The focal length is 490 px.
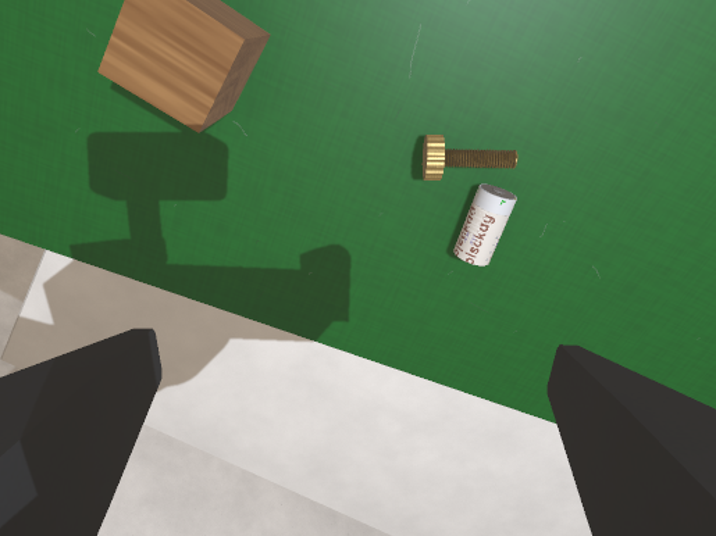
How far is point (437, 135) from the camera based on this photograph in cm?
30.3

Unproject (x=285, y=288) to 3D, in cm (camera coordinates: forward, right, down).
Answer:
(37.4, -5.5, 1.5)

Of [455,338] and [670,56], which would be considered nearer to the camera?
[670,56]

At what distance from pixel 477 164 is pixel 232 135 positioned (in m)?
0.161

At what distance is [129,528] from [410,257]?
43.0 centimetres

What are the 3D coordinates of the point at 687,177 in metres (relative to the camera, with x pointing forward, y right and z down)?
(0.325, 0.222, -0.062)

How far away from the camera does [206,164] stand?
1.087ft

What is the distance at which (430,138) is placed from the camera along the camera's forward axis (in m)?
0.299

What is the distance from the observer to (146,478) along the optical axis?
574mm

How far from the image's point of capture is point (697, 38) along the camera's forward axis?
0.939 feet

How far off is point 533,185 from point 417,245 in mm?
89

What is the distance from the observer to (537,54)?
0.962ft

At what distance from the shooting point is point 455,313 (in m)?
0.380

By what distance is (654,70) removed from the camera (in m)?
0.295

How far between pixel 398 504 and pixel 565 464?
0.165 m
